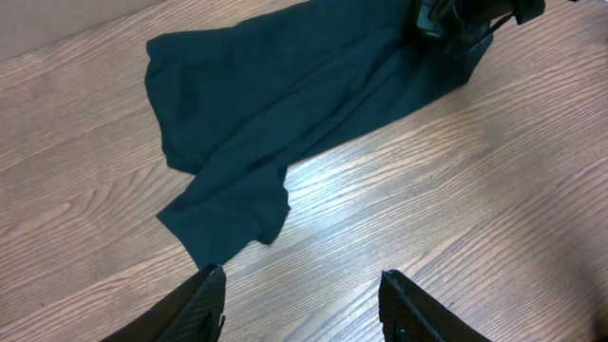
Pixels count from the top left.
depth order the spot at pixel (567,220) vs the spot at pixel (450,322) - farther ... The spot at pixel (567,220).
true distance the spot at pixel (435,235) to the spot at pixel (567,220) ... 7.9 inches.
viewer distance to the spot at pixel (18,218) ... 16.8 inches.
the spot at pixel (502,253) depth value ... 17.2 inches.
